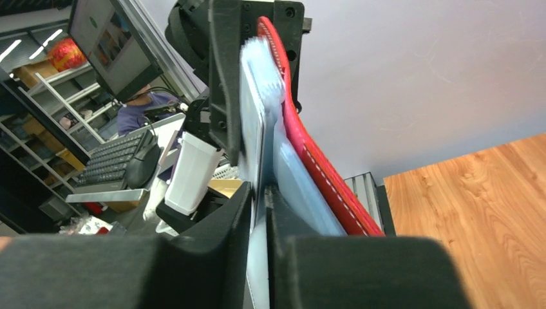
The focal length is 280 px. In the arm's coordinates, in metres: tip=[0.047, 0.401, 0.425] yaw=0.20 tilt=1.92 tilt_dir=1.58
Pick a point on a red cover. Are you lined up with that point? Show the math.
Red cover: at (358, 224)
Spot straight below the gripper: below the picture
Offset right in the picture ≈ 0.041 m
Offset up in the picture ≈ -0.043 m (measured parallel to the ground, though from here the point appears above the landing spot)
Picture right, in the arm's axes = (cos(yaw), sin(yaw)) = (cos(0.20), sin(0.20)) = (0.980, 0.199)
Picture up, in the arm's axes = (-sin(yaw), cos(yaw)) = (-0.199, 0.980)
Move = offset right × picture right + offset up × picture up = 0.041 × (0.980, 0.199) + (-0.043) × (-0.199, 0.980) = (0.049, -0.034) m
Goal = tip + move = (0.047, 0.401) + (0.049, -0.034) = (0.096, 0.367) m
Distance to move = √(0.049² + (-0.034)²) = 0.060 m
Lined up (within 0.02 m)? 0.060 ≥ 0.02, so no
